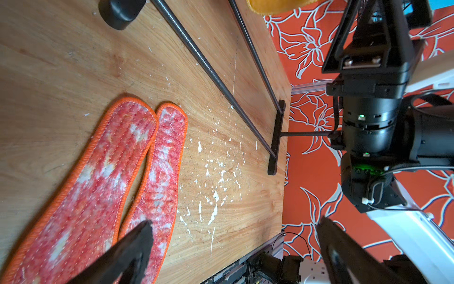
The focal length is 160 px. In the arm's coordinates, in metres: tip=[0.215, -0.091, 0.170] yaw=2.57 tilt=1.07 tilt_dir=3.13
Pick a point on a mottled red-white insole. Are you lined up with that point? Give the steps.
Mottled red-white insole: at (73, 234)
Spot straight below the gripper: (116, 187)
Offset right in the image: about -0.035 m
Offset up in the image: about -0.033 m
Image right, in the arm's axes = (cos(yaw), sin(yaw)) = (cos(2.57), sin(2.57)) = (-0.841, 0.541)
Image up, in the arm's axes = (-sin(yaw), cos(yaw)) = (-0.541, -0.841)
Move = offset right * image right + offset up * image up = -0.035 * (-0.841, 0.541) + (-0.033) * (-0.541, -0.841) = (0.047, 0.009) m
New position = tip + move = (0.215, -0.091) + (0.047, 0.009) = (0.262, -0.082) m
Distance to move = sqrt(0.047^2 + 0.009^2) = 0.048 m
Lined up (within 0.02 m)? 0.048 >= 0.02, so no
